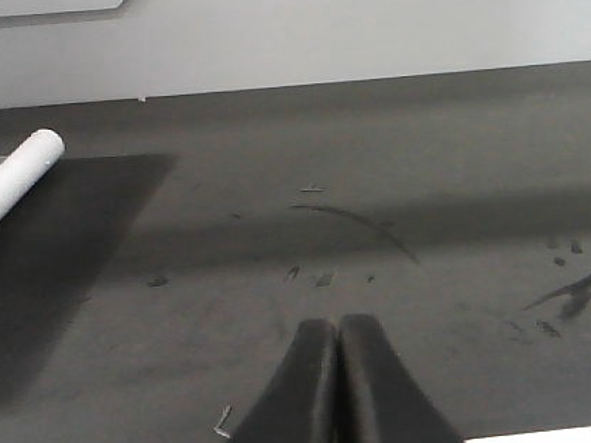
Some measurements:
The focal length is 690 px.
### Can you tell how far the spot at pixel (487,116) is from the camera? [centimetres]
81.0 cm

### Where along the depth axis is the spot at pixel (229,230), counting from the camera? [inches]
23.7 in

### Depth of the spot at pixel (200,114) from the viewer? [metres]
0.906 m

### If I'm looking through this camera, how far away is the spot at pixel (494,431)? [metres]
0.366 m

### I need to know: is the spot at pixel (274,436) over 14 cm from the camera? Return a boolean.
False

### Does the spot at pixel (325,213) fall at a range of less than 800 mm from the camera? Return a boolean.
True

